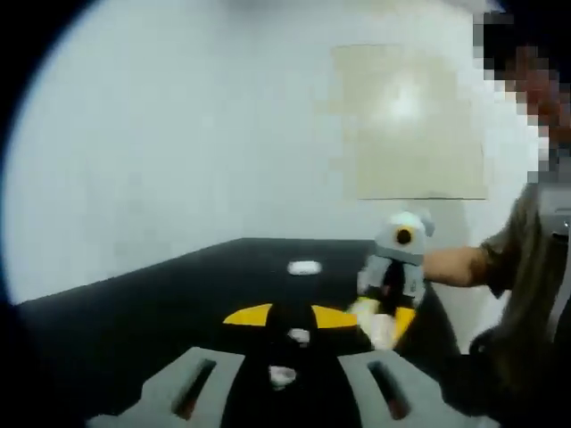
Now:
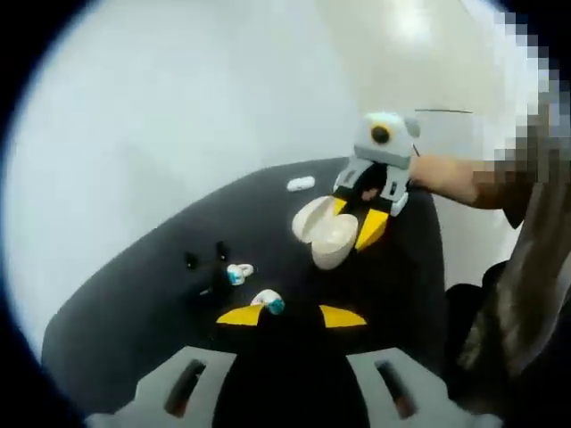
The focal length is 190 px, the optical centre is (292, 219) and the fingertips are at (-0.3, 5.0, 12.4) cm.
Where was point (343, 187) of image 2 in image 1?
[371, 286]
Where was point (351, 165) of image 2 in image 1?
[373, 263]
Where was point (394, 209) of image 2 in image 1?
[414, 303]
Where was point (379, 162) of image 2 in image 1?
[398, 261]
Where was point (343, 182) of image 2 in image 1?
[368, 280]
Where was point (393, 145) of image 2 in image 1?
[412, 245]
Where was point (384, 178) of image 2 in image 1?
[403, 276]
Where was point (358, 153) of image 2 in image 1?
[379, 253]
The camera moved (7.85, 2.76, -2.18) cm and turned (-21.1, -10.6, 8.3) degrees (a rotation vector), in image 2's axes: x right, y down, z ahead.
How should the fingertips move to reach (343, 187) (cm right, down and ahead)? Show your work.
In image 1: (371, 286)
Lens distortion: too large to triangulate
Estimated depth ≈ 21.9 cm
Right of the camera ≈ 6.0 cm
Down from the camera ≈ -3.9 cm
From the fingertips = (right, down, depth) - fingertips = (6.0, -3.9, 21.9) - (-0.3, 5.0, 12.4) = (6.3, -8.9, 9.5) cm
Between the fingers? no
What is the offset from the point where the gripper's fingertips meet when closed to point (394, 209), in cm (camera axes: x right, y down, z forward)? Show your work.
In image 1: (414, 303)
Lens distortion: too large to triangulate
Estimated depth ≈ 18.7 cm
Right of the camera ≈ 11.2 cm
Down from the camera ≈ -1.2 cm
From the fingertips = (right, down, depth) - fingertips = (11.2, -1.2, 18.7) - (-0.3, 5.0, 12.4) = (11.5, -6.2, 6.3) cm
Between the fingers? no
